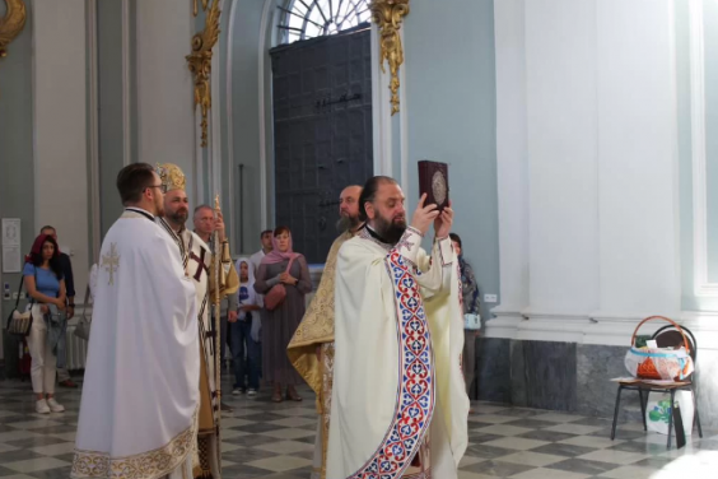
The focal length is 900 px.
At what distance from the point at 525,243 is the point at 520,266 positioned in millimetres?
220

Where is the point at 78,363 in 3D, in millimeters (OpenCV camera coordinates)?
(-3630, 1606, 11577)

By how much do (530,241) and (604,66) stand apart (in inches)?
65.1

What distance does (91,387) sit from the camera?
4.24m

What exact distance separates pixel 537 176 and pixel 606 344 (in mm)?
1650

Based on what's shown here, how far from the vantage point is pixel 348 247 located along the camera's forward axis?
393 cm

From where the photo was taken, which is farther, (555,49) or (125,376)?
(555,49)

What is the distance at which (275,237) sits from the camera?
8.97m

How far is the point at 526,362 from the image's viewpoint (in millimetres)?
7982

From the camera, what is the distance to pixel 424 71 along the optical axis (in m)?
9.30

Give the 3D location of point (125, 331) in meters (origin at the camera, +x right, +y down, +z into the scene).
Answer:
(-1.10, 0.43, 4.21)

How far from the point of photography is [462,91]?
8.97 m

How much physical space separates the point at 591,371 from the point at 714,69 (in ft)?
8.53

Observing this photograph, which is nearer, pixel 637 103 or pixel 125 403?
pixel 125 403

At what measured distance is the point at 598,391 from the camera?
7.40 m

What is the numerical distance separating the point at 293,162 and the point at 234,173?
90 cm

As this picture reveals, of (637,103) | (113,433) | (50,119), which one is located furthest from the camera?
(50,119)

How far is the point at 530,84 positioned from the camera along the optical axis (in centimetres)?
814

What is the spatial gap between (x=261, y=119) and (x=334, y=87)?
1533 millimetres

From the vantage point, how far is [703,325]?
6.92 meters

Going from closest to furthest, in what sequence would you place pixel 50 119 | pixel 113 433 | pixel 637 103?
pixel 113 433 < pixel 637 103 < pixel 50 119

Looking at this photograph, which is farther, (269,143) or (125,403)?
(269,143)

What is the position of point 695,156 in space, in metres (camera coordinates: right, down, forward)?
(2.67, -0.66, 7.14)
